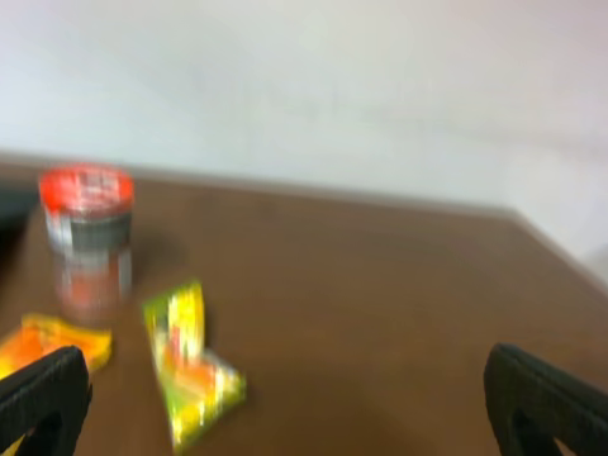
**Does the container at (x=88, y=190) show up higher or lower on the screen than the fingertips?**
higher

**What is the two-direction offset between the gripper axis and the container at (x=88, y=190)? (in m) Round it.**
left by 0.15 metres, down by 0.04 metres

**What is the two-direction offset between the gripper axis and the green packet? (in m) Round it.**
left by 0.05 metres, down by 0.14 metres

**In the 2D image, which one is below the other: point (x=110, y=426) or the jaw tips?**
point (x=110, y=426)

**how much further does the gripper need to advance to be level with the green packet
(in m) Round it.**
0.13 metres

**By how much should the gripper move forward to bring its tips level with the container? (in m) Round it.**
0.24 metres

